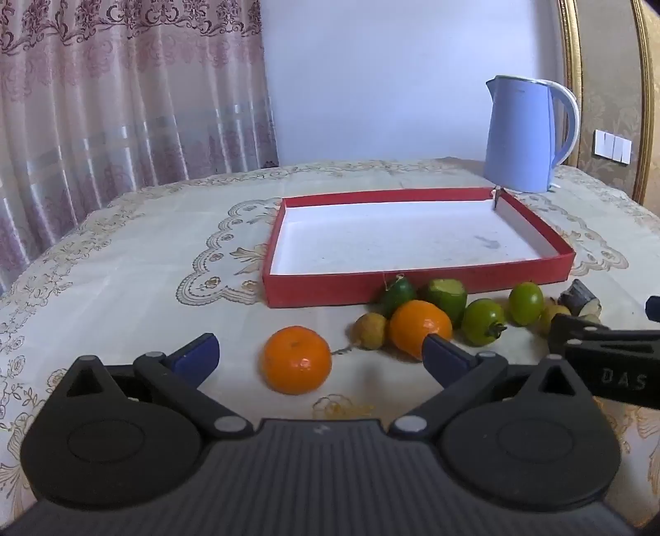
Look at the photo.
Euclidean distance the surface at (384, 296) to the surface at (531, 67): 1151 mm
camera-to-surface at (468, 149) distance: 1074 mm
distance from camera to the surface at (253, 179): 632 mm
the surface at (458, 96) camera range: 971 mm
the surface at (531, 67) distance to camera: 754 mm
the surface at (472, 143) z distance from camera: 1055 mm
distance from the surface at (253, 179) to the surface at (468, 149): 899 mm
